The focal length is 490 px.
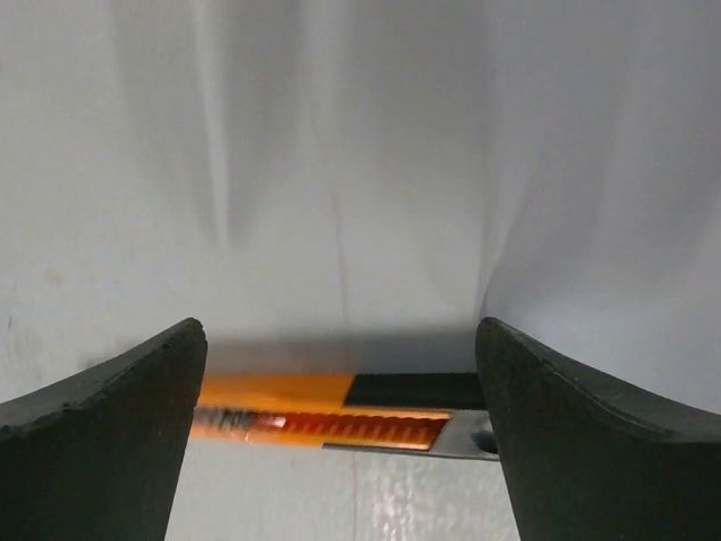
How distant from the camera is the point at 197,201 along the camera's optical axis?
161 millimetres

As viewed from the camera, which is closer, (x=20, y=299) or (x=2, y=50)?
(x=2, y=50)

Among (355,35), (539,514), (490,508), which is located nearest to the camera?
(539,514)

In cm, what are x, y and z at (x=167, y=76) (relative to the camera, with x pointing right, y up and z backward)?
(-6.0, 6.1, -14.8)

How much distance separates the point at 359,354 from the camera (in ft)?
0.55

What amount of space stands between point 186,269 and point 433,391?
0.10m

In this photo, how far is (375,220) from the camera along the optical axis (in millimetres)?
150

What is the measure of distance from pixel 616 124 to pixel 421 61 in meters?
0.05

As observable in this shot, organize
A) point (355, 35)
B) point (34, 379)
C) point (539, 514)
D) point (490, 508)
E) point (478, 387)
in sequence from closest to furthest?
point (539, 514)
point (355, 35)
point (478, 387)
point (490, 508)
point (34, 379)

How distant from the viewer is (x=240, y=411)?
0.554 feet

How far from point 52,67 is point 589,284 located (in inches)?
7.24

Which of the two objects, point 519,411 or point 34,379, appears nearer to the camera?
point 519,411

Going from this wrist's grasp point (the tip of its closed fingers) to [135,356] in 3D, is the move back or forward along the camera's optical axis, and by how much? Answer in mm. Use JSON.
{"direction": "back", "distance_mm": 41}

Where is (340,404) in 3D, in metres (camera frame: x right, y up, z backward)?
(-0.006, -0.043, -0.156)

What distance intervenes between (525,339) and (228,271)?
0.328ft

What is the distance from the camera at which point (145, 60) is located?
0.486 ft

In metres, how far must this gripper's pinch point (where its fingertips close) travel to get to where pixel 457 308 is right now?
0.04

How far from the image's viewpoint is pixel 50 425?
0.234ft

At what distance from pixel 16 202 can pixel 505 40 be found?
180 mm

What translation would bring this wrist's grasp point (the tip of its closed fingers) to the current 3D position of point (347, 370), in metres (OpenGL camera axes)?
(0.002, -0.017, -0.022)

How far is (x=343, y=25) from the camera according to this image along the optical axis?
0.434 feet

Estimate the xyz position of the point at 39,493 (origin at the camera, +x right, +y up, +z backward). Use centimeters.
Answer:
(-4.6, -3.2, -6.8)

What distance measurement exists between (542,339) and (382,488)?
0.283ft

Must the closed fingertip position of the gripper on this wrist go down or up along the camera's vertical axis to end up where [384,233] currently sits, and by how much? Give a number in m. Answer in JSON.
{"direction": "up", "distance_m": 0.029}

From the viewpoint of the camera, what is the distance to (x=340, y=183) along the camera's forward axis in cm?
14.8

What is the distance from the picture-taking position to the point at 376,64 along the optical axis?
0.13 metres

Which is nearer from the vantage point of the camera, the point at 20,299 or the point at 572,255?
the point at 572,255
